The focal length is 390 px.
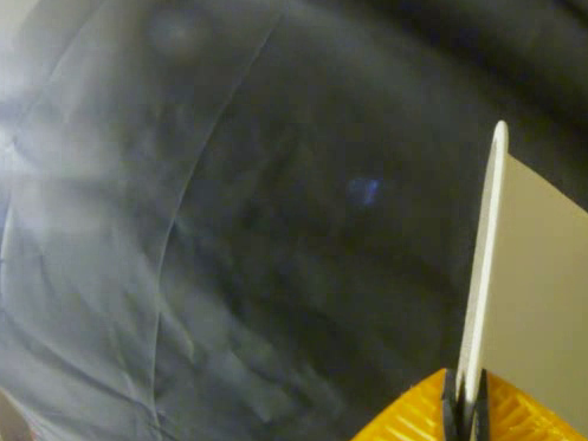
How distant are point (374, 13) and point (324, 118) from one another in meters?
0.196

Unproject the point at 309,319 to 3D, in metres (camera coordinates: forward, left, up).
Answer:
(0.468, -0.013, -0.137)

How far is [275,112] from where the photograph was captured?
49.7cm

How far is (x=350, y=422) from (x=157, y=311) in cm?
30.5

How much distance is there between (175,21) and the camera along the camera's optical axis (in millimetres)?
542

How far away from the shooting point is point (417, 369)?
43.9 centimetres

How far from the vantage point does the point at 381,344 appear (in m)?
0.450

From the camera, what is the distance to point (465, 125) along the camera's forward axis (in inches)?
17.66

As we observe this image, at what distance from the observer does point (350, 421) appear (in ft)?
1.458

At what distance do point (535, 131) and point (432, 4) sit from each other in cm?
27.2

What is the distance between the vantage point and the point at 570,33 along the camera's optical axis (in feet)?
1.383

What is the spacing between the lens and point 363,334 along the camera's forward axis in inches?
17.94

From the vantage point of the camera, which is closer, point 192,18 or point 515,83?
point 515,83

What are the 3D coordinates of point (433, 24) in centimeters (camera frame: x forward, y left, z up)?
(46.4, -16.7, 32.4)

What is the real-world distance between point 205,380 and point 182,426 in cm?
11.3

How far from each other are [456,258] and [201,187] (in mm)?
346

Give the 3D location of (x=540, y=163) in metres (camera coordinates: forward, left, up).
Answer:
(0.433, -0.319, 0.091)

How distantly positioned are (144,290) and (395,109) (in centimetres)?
44.0

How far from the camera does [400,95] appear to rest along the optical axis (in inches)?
18.30

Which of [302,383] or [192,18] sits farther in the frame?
[192,18]
